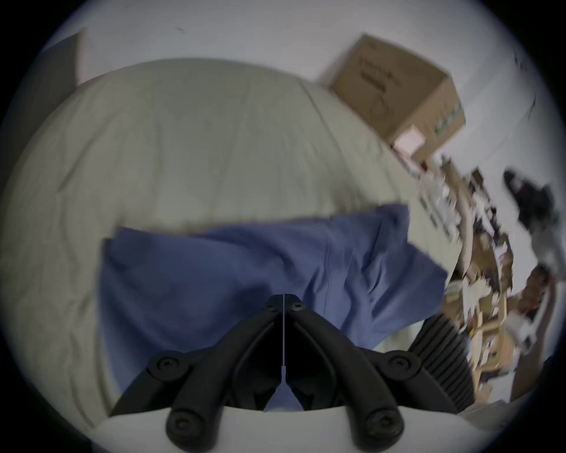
Taking depth into account, point x=370, y=91 and point x=363, y=91 are 5 cm apart.
Measured from the camera, point x=363, y=91 is 57 cm away.
Between point x=233, y=346 and point x=370, y=91, the one closer to the camera is point x=233, y=346.
